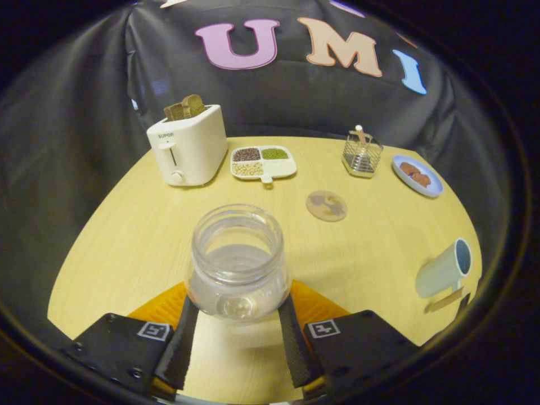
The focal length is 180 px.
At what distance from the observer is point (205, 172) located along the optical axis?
0.38m

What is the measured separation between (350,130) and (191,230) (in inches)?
30.25

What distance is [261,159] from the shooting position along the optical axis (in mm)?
466

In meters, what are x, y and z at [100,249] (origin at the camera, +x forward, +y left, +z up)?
(0.245, 0.340, -0.109)

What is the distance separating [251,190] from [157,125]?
0.26 m

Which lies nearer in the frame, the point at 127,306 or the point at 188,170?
the point at 127,306

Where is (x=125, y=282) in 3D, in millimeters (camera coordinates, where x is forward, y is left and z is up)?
(214, 239, -156)

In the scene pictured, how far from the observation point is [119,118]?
0.45 m

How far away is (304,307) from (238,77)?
30.03 inches

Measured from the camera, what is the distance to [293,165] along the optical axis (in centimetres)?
45.4

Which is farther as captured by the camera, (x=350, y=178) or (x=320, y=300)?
(x=350, y=178)

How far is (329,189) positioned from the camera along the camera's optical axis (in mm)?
407

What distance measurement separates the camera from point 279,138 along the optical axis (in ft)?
1.91

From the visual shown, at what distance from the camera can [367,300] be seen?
0.757ft

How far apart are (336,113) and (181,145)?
64.5 centimetres

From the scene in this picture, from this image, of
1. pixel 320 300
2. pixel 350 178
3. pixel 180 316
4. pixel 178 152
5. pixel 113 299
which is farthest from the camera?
pixel 350 178

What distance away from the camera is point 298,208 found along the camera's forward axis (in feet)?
1.18

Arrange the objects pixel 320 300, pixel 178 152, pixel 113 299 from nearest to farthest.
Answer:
pixel 320 300, pixel 113 299, pixel 178 152

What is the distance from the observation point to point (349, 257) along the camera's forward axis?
28.7 cm

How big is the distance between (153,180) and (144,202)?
91mm

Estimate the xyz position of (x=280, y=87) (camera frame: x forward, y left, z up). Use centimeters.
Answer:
(57.5, -6.1, 50.2)

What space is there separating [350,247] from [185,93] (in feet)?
2.56

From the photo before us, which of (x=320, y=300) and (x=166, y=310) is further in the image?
(x=320, y=300)
